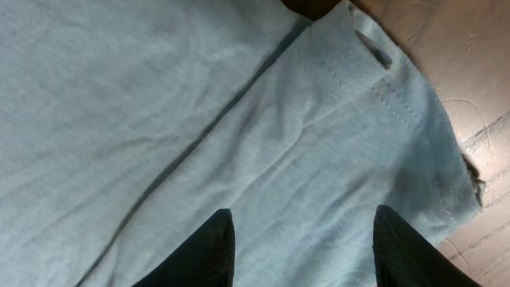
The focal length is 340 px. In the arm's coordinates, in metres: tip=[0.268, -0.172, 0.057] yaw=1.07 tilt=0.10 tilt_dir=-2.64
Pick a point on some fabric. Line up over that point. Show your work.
Fabric: pixel (151, 121)
Where the gripper would land: (314, 132)
Gap right in the picture ≈ -0.081 m
Gap up in the picture ≈ 0.000 m
Picture right, in the arm's axes = (cos(yaw), sin(yaw)) = (cos(1.07), sin(1.07)) = (0.480, 0.877)
Picture up, in the arm's axes = (-sin(yaw), cos(yaw)) = (-0.877, 0.480)
Move = gap right × picture right + gap up × picture up = -0.081 × (0.480, 0.877) + 0.000 × (-0.877, 0.480) = (-0.039, -0.071) m
New position = tip + move = (0.268, -0.172) + (-0.039, -0.071) = (0.229, -0.243) m
Length of the move = √((-0.039)² + (-0.071)²) = 0.081 m
Lined up already (within 0.02 m)? 0.081 ≥ 0.02, so no
